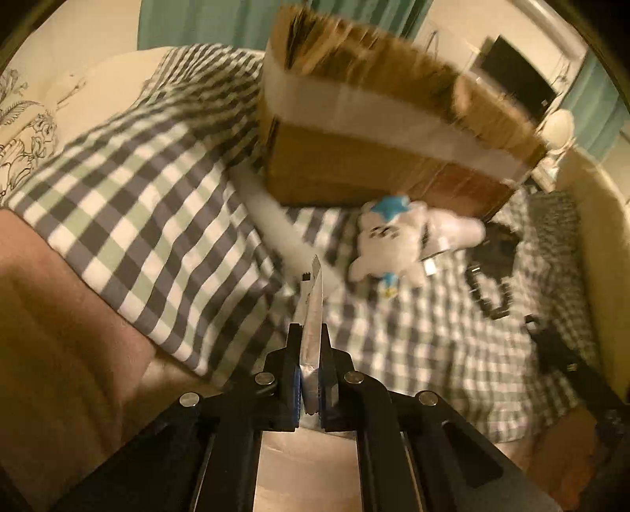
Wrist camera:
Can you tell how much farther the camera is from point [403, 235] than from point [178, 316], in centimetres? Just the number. 5.5
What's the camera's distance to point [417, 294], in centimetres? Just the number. 17.9
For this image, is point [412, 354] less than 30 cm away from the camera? yes
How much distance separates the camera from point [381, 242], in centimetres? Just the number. 15.4
